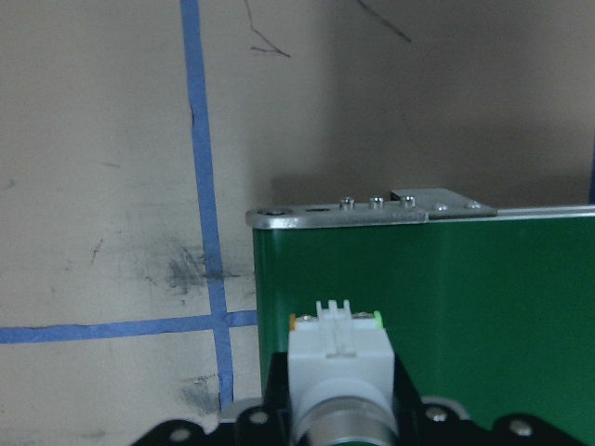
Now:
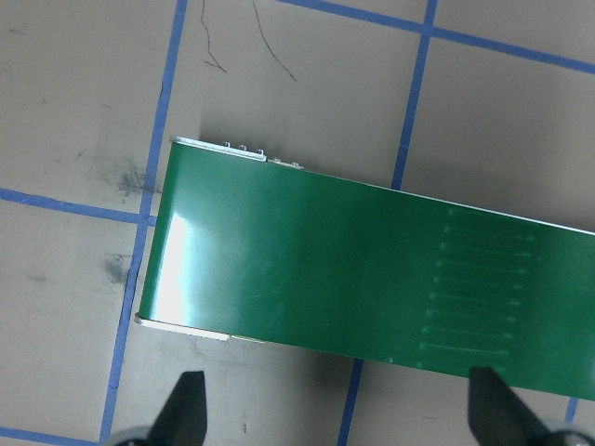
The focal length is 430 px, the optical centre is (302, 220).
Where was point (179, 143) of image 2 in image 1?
[269, 228]
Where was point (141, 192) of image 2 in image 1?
[206, 283]
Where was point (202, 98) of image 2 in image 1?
[261, 113]
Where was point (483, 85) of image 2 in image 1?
out of view
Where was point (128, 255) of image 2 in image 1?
[212, 375]
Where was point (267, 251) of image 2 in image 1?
[455, 363]
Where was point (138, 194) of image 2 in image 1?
[203, 287]
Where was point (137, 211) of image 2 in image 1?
[207, 311]
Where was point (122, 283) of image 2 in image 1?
[214, 413]
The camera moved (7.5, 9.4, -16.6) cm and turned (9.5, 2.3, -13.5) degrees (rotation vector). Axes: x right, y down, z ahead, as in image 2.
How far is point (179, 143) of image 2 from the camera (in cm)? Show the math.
In image 1: (269, 228)
Lens distortion: small
Corrected for the turn = (269, 228) rotated by (-9.5, -2.3, 13.5) degrees = (242, 290)
Parallax in y = 290 − 143 = 147 px
Pixels from centre = 290 − 220 = 70 px
Depth = (focal length × move down − pixels from centre × move ahead) ÷ parallax = (430 × 9.4 − 70 × (-16.6)) ÷ 147 = (4042 − (-1162)) ÷ 147 = 5204 ÷ 147 = 35.4 cm
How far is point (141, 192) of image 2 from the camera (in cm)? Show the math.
In image 1: (206, 283)
Lens distortion: small
Corrected for the turn = (206, 283) rotated by (-9.5, -2.3, 13.5) degrees = (163, 331)
Parallax in y = 331 − 192 = 139 px
Pixels from centre = 331 − 220 = 111 px
Depth = (focal length × move down − pixels from centre × move ahead) ÷ parallax = (430 × 9.4 − 111 × (-16.6)) ÷ 139 = (4042 − (-1842.6)) ÷ 139 = 5884.6 ÷ 139 = 42.3 cm
